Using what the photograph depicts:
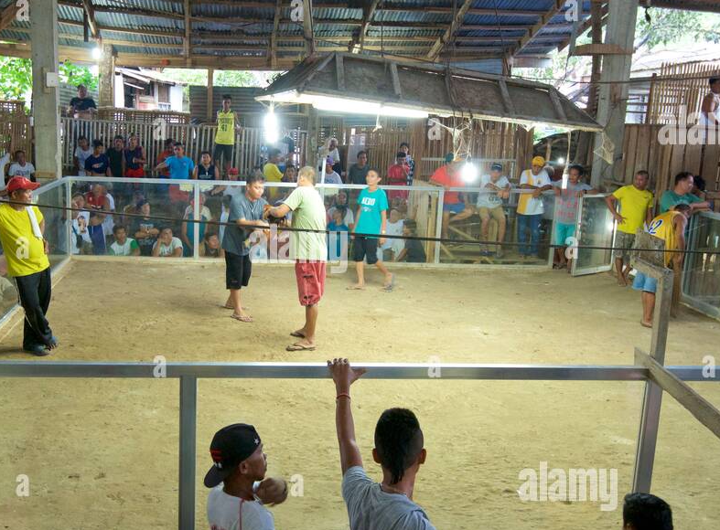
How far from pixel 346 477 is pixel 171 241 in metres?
9.85

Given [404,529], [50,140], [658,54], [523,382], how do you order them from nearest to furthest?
[404,529], [523,382], [50,140], [658,54]

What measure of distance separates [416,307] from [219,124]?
27.8ft

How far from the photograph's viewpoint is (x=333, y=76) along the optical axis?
7857mm

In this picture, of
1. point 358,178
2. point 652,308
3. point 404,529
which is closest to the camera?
point 404,529

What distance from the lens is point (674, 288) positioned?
10.6 m

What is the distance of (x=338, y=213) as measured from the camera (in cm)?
1213

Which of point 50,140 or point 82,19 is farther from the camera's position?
point 82,19

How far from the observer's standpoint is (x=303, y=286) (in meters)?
8.45

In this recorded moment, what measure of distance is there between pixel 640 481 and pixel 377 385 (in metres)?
3.53

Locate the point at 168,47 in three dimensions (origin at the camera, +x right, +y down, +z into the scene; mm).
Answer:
(-4726, -5355, 20791)

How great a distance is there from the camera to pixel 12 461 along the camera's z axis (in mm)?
5301

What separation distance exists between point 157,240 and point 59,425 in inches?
253

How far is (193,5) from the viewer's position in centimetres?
1862

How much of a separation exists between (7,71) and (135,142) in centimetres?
1413

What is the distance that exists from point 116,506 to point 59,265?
662cm

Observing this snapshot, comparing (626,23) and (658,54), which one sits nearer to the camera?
(626,23)

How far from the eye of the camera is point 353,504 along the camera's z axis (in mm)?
2607

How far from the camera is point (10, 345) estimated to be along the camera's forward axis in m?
7.80

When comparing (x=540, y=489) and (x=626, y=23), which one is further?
(x=626, y=23)

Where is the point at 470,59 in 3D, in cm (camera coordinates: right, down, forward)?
(289, -542, 2286)

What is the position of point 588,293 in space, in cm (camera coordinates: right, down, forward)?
(303, 39, 1153)

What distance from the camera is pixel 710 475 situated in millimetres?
5862
